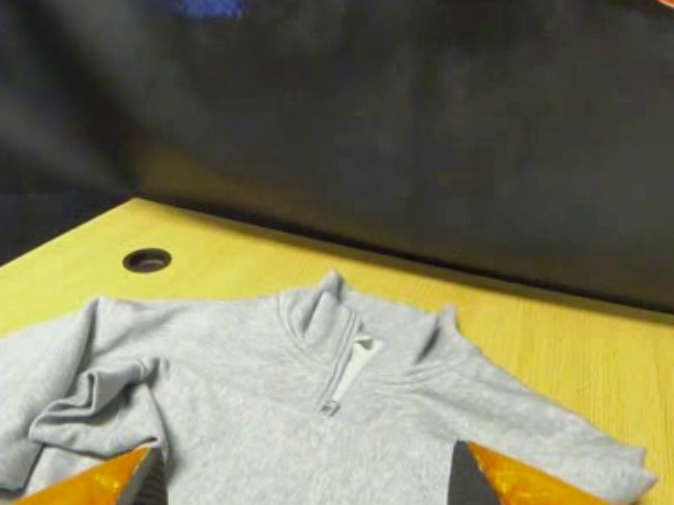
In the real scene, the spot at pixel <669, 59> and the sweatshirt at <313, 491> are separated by 47.2 cm, point to point.
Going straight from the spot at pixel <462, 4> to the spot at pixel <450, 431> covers 39.3 cm.
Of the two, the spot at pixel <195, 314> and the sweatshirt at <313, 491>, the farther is the spot at pixel <195, 314>.
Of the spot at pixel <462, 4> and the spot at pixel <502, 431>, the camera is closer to the spot at pixel <502, 431>.
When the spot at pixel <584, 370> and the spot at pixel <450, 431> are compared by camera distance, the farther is the spot at pixel <584, 370>.
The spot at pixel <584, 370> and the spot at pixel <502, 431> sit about 12.9 cm from each other.
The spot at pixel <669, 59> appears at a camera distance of 40.0 cm.
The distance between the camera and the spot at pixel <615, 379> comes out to 42.9 cm.
